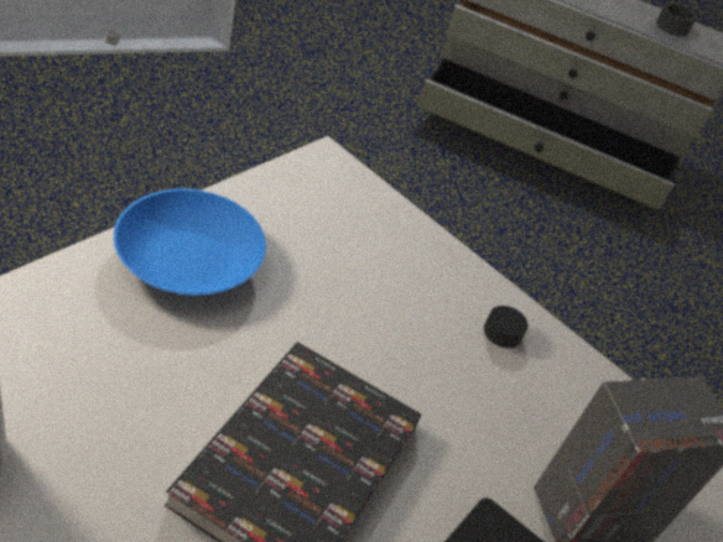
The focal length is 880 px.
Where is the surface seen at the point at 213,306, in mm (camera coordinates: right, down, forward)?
(-151, 36, 895)

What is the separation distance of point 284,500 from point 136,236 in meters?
0.34

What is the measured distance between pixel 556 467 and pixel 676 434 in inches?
5.06

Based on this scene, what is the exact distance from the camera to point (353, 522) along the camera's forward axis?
746 mm

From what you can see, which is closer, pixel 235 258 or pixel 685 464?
pixel 685 464

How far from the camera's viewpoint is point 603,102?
257.2cm

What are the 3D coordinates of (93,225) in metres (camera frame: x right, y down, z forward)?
(-0.664, -0.112, 2.172)

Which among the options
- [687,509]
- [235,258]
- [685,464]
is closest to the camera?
[685,464]

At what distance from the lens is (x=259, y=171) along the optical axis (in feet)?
3.48

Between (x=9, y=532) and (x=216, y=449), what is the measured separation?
0.568ft

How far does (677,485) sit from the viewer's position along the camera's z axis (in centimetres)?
72.5

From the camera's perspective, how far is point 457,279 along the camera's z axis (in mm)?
1001

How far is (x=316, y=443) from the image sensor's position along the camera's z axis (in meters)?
0.78

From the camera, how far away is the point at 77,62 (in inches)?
103.57

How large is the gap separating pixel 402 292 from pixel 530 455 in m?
0.23

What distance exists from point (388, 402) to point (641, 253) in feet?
6.28

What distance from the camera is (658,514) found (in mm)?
760

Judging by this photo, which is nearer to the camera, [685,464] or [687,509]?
[685,464]

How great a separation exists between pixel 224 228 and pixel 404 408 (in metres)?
0.29

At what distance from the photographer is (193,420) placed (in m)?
0.80

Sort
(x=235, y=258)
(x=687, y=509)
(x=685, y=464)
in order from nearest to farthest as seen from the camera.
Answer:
(x=685, y=464), (x=687, y=509), (x=235, y=258)

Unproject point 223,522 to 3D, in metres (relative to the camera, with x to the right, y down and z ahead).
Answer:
(-0.111, 0.203, 0.706)
